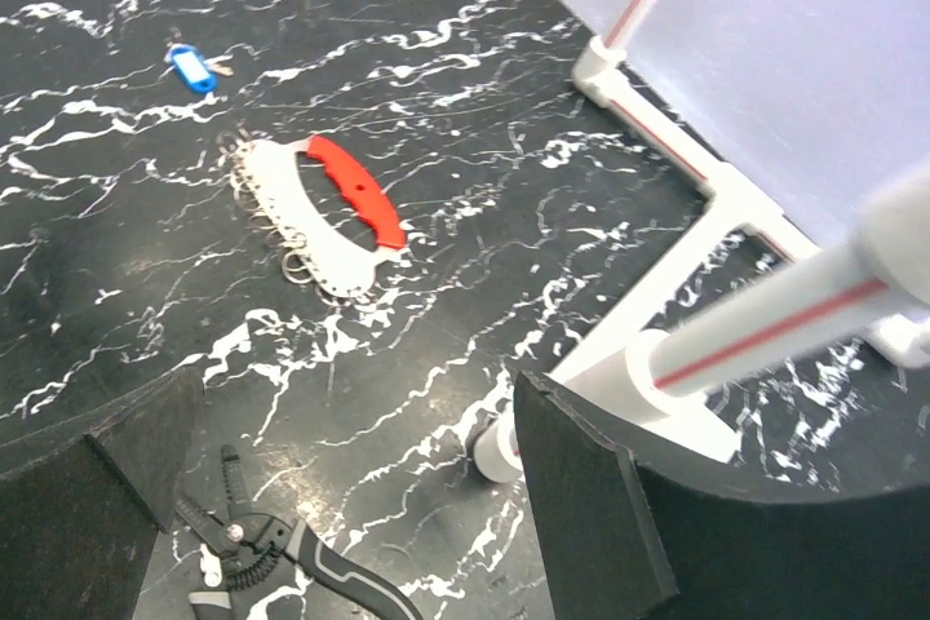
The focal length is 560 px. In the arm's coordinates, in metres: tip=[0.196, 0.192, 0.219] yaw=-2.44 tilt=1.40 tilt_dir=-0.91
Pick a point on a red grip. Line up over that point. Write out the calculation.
Red grip: pixel (357, 186)
Where the gripper would land: (289, 518)
Gap right in the image ≈ 0.033 m
Gap up in the image ≈ 0.244 m
Image right, in the arm's axes = (cos(yaw), sin(yaw)) = (cos(-2.44), sin(-2.44)) = (-0.764, -0.645)
Image up, in the arm's axes = (-sin(yaw), cos(yaw)) = (0.645, -0.764)
Move = gap right × image right + gap up × image up = 0.033 × (-0.764, -0.645) + 0.244 × (0.645, -0.764) = (0.132, -0.208) m
Target = tip + move = (0.196, 0.192) + (0.132, -0.208) = (0.328, -0.016) m
Distance to move = √(0.132² + (-0.208)²) = 0.246 m
Lined up already (within 0.02 m)? 0.246 ≥ 0.02, so no
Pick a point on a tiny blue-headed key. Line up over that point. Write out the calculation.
Tiny blue-headed key: pixel (182, 57)
Where the gripper would land: (289, 518)
Gap right in the image ≈ -0.114 m
Gap up in the image ≈ 0.349 m
Image right, in the arm's axes = (cos(yaw), sin(yaw)) = (cos(-2.44), sin(-2.44)) = (-0.764, -0.645)
Image up, in the arm's axes = (-sin(yaw), cos(yaw)) = (0.645, -0.764)
Move = gap right × image right + gap up × image up = -0.114 × (-0.764, -0.645) + 0.349 × (0.645, -0.764) = (0.312, -0.193) m
Target = tip + move = (0.196, 0.192) + (0.312, -0.193) = (0.508, -0.001) m
Distance to move = √(0.312² + (-0.193)²) = 0.367 m
Lined up already (within 0.02 m)? 0.367 ≥ 0.02, so no
